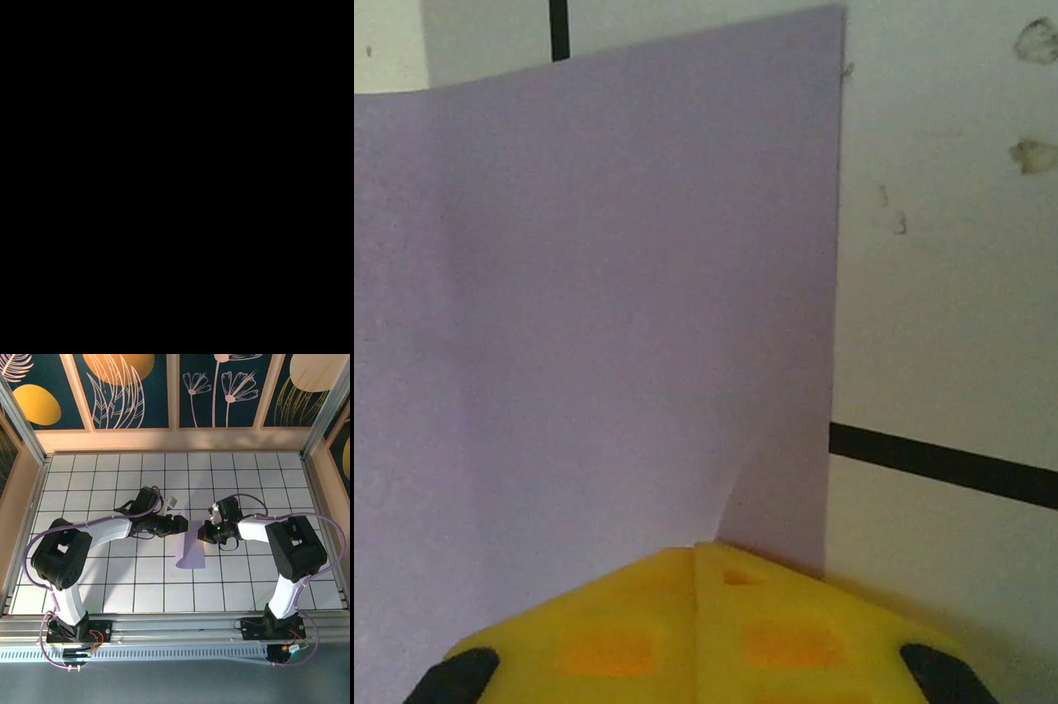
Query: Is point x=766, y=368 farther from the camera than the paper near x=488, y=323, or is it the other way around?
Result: paper near x=488, y=323
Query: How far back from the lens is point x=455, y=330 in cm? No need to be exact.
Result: 12
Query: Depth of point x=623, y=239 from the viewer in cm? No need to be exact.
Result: 9
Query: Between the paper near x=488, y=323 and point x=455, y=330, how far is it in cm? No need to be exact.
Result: 1
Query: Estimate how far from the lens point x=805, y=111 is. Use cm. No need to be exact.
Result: 7
